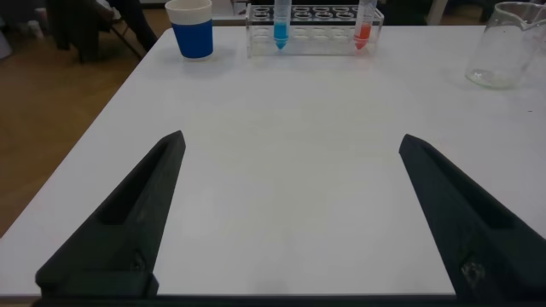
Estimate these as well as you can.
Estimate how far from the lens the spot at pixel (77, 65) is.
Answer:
around 2.073 m
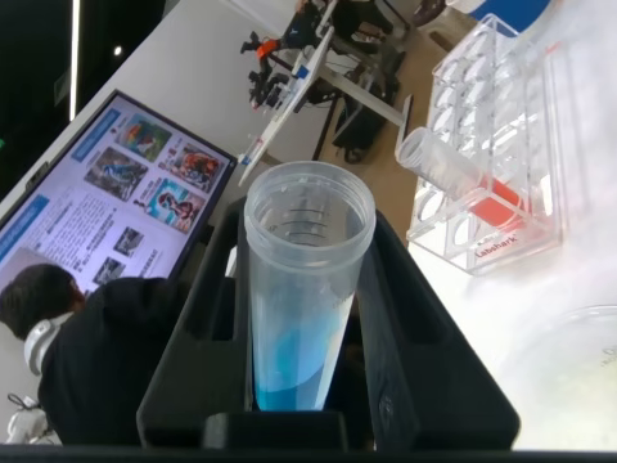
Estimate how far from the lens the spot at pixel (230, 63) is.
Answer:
around 4.009 m
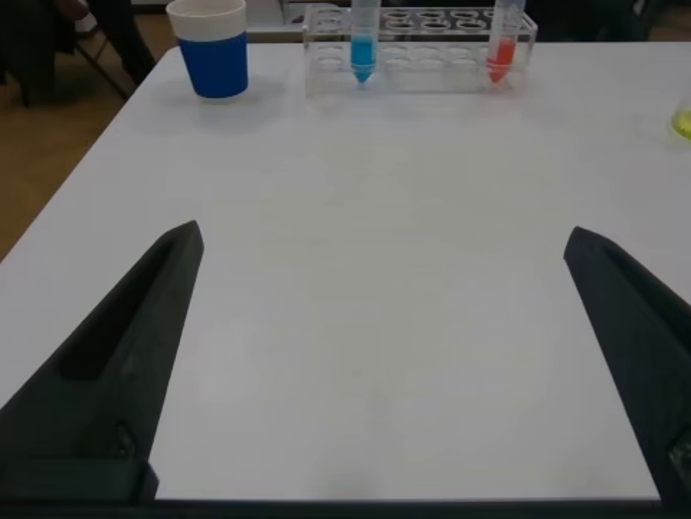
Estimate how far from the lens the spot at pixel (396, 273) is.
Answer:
around 0.319 m
